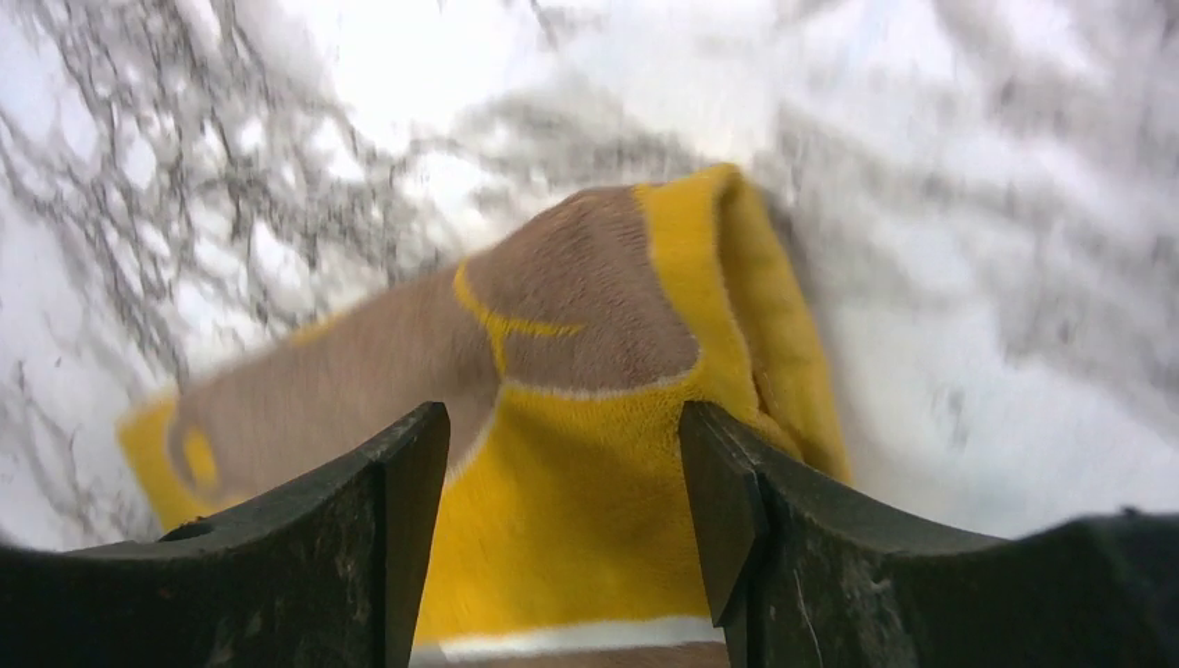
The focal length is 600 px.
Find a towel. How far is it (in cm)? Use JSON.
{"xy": [627, 312], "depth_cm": 14.4}
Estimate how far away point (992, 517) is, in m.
0.13
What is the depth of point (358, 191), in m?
0.20
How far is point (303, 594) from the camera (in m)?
0.07
